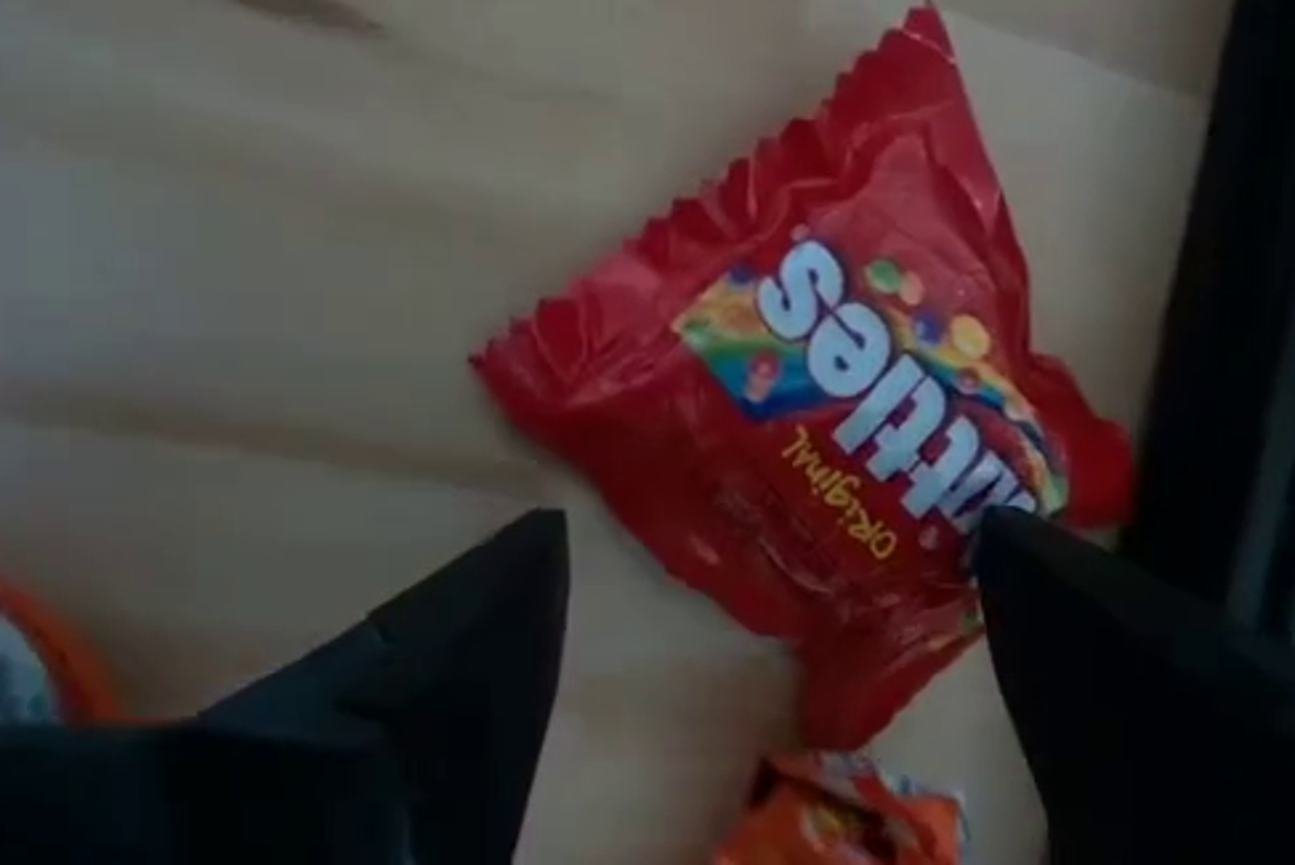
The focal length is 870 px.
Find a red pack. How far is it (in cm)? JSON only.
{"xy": [780, 373], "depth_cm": 10.0}
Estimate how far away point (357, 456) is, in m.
0.10
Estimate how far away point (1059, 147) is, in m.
0.12
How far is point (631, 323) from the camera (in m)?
0.10
